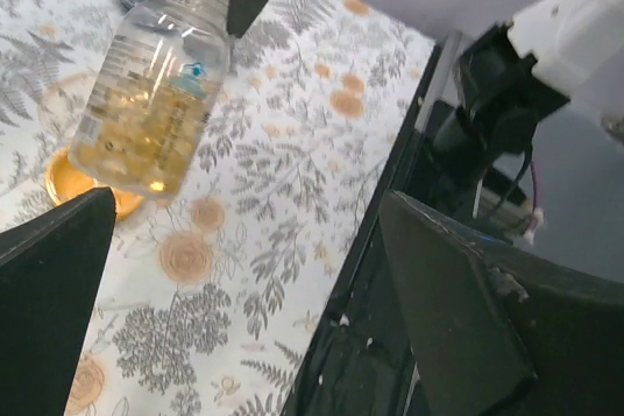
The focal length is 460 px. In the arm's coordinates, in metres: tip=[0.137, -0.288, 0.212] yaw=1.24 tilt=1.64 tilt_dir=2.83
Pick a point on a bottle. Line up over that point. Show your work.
Bottle: pixel (158, 83)
Going straight down, the gripper lands at: (162, 379)
Error right in the picture ~ -0.036 m
Error up in the picture ~ 0.047 m
Picture right, in the arm's axes = (cos(yaw), sin(yaw)) = (cos(1.24), sin(1.24)) = (0.325, 0.946)
Picture up, in the arm's axes = (-sin(yaw), cos(yaw)) = (-0.946, 0.325)
Move = error right * picture right + error up * picture up = -0.036 * (0.325, 0.946) + 0.047 * (-0.946, 0.325) = (-0.056, -0.019) m
New position = tip + move = (0.137, -0.288) + (-0.056, -0.019) = (0.081, -0.307) m
Length of the move = sqrt((-0.056)**2 + (-0.019)**2) = 0.059 m
Already lined up (within 0.02 m)? 0.059 >= 0.02, so no
